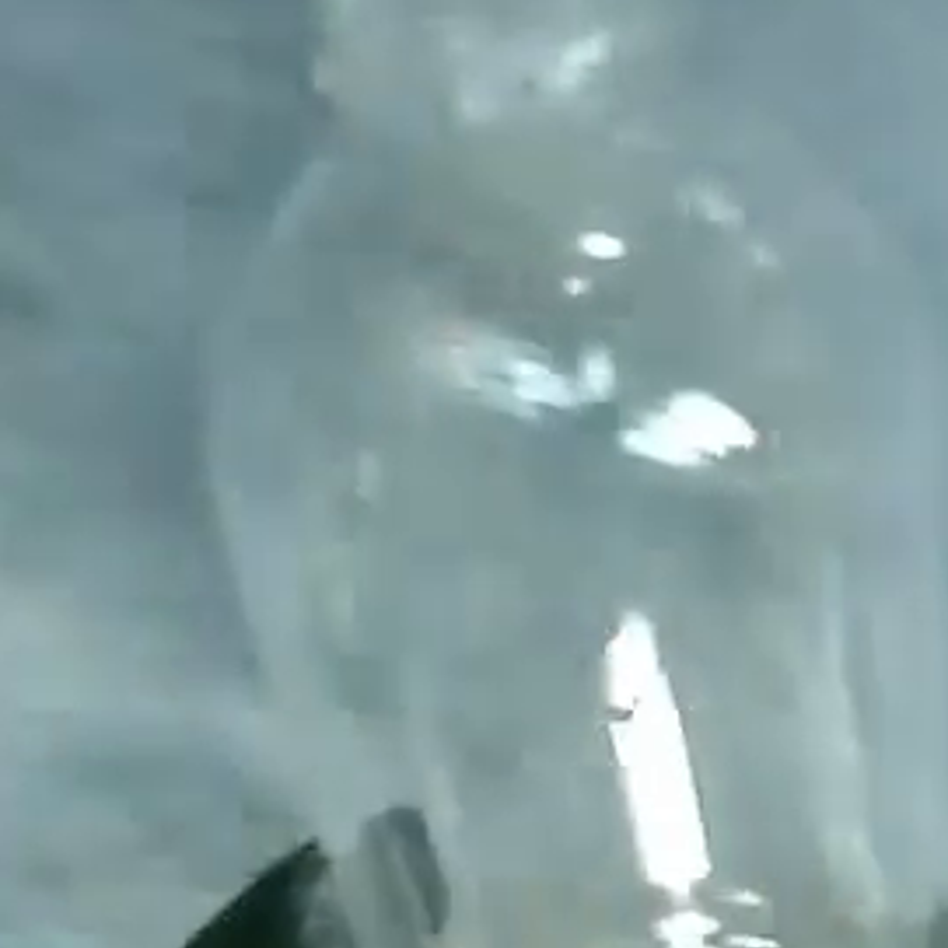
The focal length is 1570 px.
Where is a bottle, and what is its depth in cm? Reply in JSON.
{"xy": [568, 421], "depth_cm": 11.3}
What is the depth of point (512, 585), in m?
0.119
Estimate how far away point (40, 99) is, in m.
0.113
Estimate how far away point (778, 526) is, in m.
0.115
